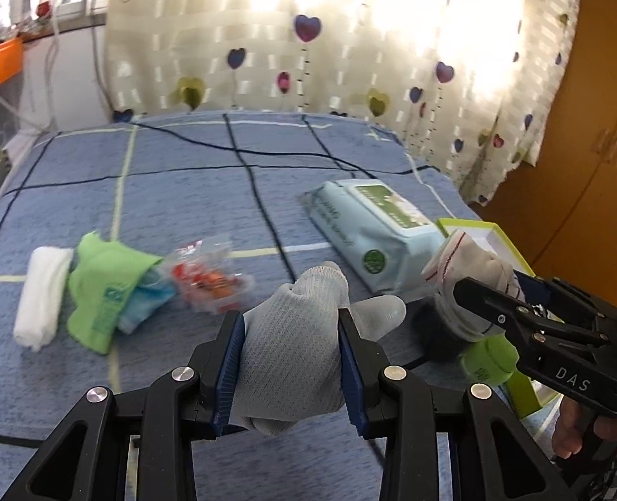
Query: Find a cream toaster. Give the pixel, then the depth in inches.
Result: Cream toaster not visible.
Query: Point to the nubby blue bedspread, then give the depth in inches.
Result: x=172, y=185, 12.8 inches
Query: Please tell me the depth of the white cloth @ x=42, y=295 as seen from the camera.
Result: 6.3 inches.
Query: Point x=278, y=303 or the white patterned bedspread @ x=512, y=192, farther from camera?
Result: No white patterned bedspread in view.
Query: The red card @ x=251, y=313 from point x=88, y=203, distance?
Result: Red card not found.
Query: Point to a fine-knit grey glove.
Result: x=296, y=342
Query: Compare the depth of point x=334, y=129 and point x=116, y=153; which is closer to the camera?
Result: Point x=116, y=153.
